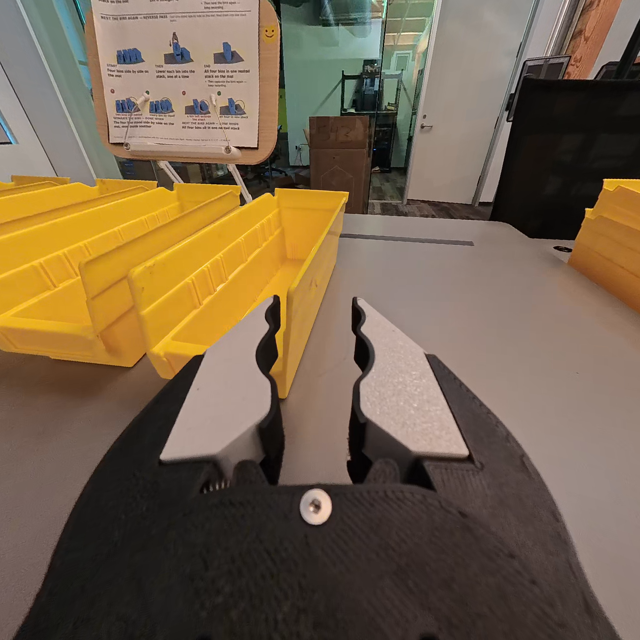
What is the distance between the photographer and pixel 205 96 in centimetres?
45.7

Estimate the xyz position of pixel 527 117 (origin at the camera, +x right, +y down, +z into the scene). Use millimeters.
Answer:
(509, -496, 659)

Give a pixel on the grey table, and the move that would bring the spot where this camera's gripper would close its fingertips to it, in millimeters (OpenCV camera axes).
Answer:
(450, 311), offset (156, 3, 165)

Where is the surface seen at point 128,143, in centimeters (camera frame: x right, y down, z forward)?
(-34.4, -31.6, 48.2)

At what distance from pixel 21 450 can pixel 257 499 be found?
230 millimetres

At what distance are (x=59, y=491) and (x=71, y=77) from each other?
3943 mm

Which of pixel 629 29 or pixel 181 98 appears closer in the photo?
pixel 181 98

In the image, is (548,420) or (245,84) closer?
(548,420)

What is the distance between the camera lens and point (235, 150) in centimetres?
46.3

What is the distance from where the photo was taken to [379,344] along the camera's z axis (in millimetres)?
97

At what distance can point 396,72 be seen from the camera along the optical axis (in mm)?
4514

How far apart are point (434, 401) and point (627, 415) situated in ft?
0.806

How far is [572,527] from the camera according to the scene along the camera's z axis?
5.78 inches

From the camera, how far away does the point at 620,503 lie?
15.7 centimetres

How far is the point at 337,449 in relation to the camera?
18.0 cm

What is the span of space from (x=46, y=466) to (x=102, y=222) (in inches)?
9.54

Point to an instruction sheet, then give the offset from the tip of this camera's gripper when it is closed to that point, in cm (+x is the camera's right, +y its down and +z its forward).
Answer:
(176, 73), offset (-24.0, -40.4, 30.0)

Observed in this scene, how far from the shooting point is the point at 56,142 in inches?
101.21

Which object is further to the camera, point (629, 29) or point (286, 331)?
point (629, 29)
